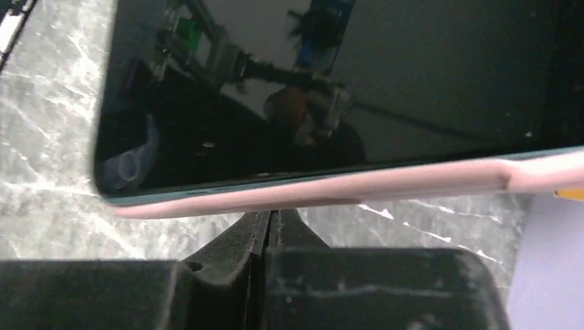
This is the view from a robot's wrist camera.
I wonder if the spot at pixel (535, 287) is further away from the camera than the spot at pixel (97, 25).
yes
What's the depth to the spot at pixel (531, 280)? Reply in plain English.
It's 56.9 cm away.
How much distance separates the camera from the spot at pixel (86, 38)? Reply in plain English.
Approximately 31.3 cm.
